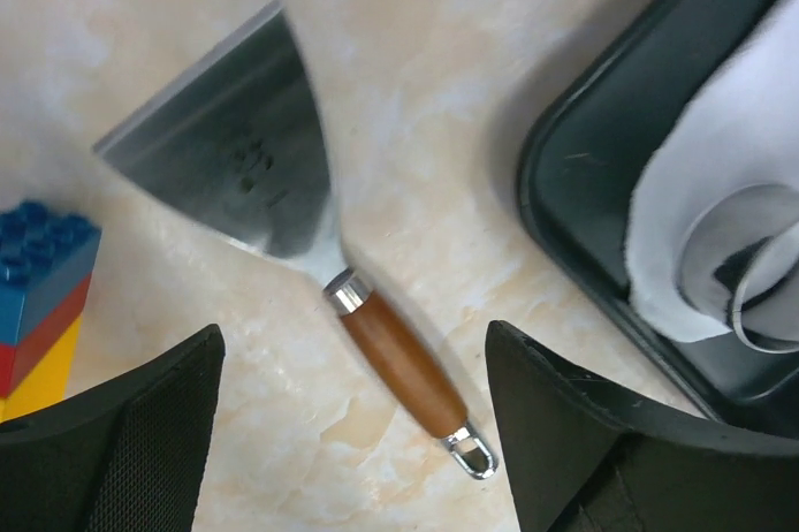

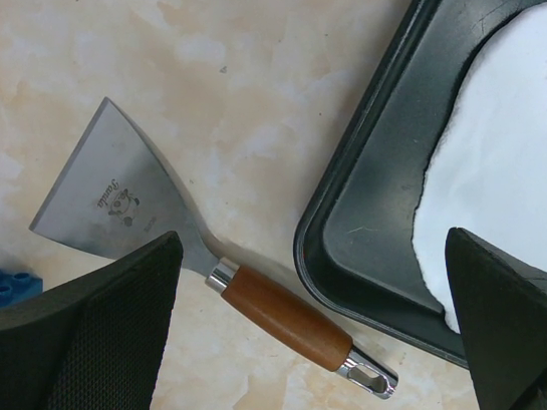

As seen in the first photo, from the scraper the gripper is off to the right.
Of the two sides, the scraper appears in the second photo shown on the left.
